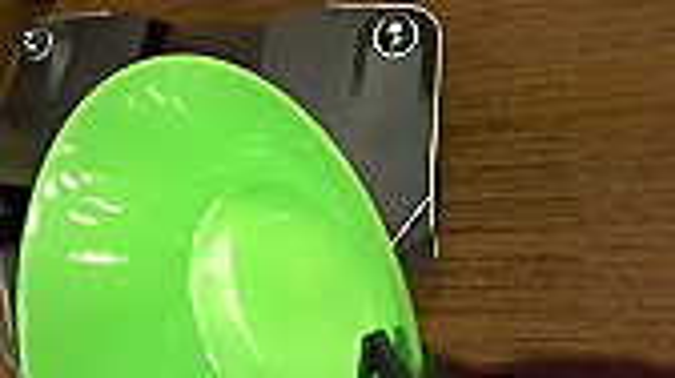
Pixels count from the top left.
Measured from the camera, the farther of the point at column 279, row 223 and the point at column 54, row 58 is the point at column 54, row 58.
From the viewpoint of this photo, the lime green bowl located at column 210, row 227 is 18 cm away.
When the point at column 70, row 122 and the point at column 532, row 74 are compared by camera distance, the farther is the point at column 532, row 74.
In this image, the depth of the point at column 496, row 291 is roughly 65 cm.
In the depth comparison of the point at column 194, row 50 and the point at column 66, row 186, the closer one is the point at column 66, row 186.
